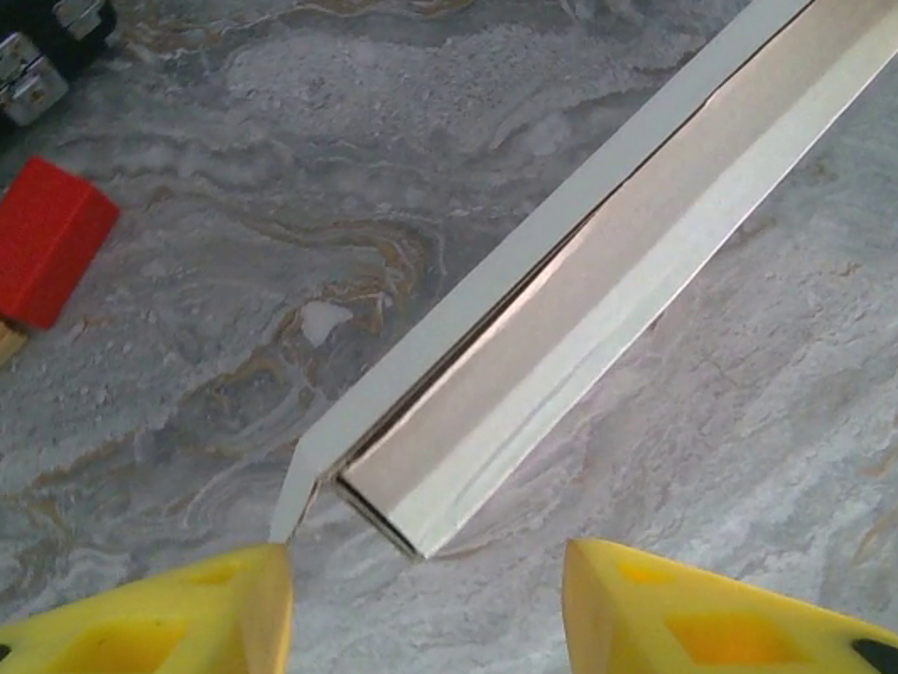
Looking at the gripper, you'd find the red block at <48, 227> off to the left in this shot.
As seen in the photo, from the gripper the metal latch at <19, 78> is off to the left.
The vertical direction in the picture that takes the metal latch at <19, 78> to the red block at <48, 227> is down.
